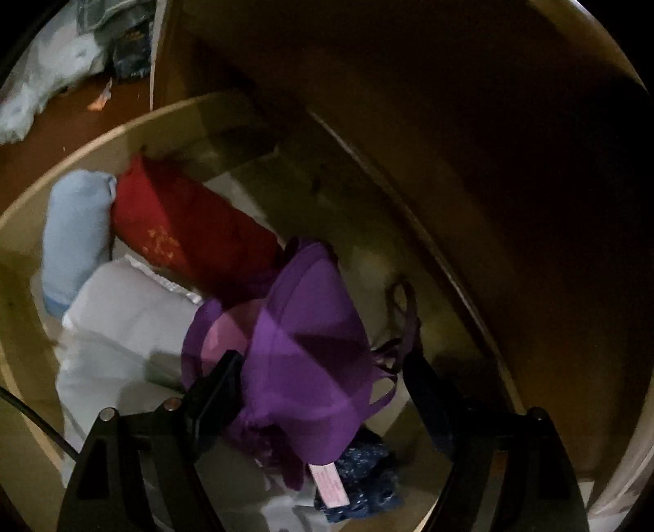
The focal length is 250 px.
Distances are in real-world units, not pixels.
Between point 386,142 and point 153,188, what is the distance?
0.133 meters

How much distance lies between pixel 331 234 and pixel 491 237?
174mm

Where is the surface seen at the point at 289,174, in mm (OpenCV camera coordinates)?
(-33, -105, 228)

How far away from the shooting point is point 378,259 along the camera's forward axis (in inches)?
9.57

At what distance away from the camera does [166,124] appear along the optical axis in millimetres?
135

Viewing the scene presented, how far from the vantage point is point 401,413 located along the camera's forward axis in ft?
0.681

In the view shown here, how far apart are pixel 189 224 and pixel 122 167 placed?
0.297 feet

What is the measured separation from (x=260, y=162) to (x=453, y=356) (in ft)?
0.933

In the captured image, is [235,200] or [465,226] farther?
[235,200]

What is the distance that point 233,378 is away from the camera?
91 mm

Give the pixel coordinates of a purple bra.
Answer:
[310, 368]

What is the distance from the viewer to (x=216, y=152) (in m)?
0.198

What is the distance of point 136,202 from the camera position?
0.380 ft

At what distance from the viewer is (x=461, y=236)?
73mm

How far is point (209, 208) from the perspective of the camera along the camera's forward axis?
5.63 inches

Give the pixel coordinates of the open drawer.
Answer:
(24, 213)

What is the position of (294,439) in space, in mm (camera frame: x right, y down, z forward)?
(-13, 72, 99)

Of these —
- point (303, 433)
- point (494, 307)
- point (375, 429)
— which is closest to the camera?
point (494, 307)

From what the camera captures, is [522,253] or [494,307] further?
[494,307]
